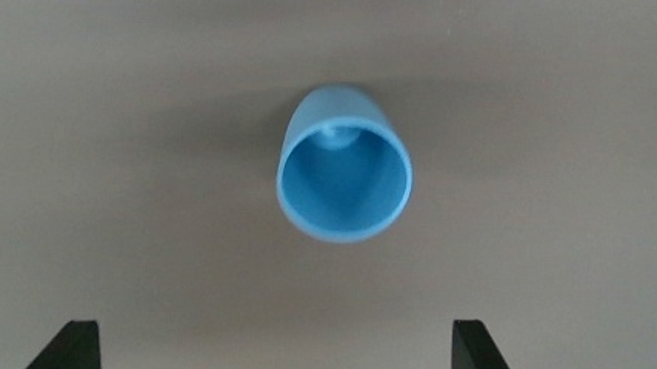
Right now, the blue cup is twenty-seven centimetres from the gripper tips.
